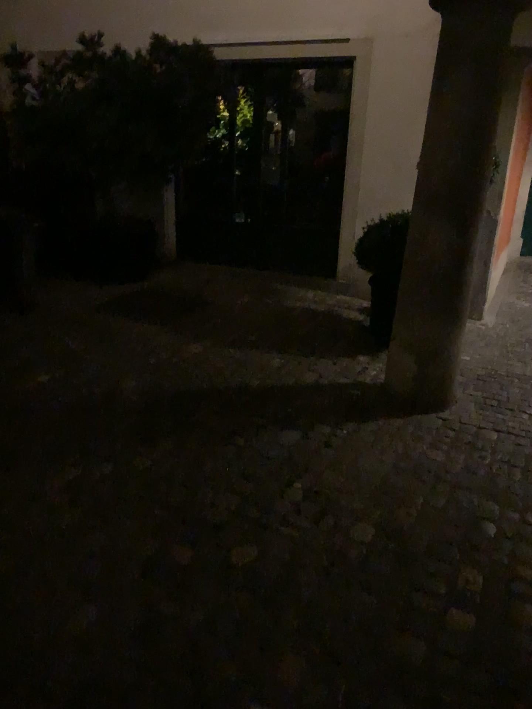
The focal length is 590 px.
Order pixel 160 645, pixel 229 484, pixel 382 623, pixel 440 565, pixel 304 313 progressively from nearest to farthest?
pixel 160 645 → pixel 382 623 → pixel 440 565 → pixel 229 484 → pixel 304 313

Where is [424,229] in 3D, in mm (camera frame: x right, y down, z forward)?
(847, -622, 3131)

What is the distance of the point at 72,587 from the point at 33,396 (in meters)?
1.53

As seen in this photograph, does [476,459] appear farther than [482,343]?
No

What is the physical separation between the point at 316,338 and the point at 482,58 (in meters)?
2.16

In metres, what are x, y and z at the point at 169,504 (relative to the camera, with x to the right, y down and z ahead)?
(-0.39, 0.64, 2.41)

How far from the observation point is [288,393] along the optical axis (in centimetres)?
353

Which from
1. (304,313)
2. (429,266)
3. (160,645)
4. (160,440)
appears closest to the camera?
(160,645)

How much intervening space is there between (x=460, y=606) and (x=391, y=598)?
0.75ft

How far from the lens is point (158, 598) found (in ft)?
6.28

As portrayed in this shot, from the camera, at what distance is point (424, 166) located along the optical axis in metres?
3.10

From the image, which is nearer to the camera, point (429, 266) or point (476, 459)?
point (476, 459)

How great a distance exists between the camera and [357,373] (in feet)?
12.7

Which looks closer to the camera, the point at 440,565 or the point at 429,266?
the point at 440,565

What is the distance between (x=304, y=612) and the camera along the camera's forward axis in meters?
1.91

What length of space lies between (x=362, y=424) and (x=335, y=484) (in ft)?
2.25

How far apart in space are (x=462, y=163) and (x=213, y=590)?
2361mm

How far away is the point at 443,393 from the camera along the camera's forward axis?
135 inches

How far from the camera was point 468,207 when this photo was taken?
3.12m

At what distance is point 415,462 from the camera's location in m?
2.88

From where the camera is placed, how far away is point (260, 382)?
12.0 ft

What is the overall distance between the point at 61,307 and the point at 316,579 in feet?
11.2

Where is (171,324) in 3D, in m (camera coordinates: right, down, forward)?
(-0.72, -0.17, 4.52)
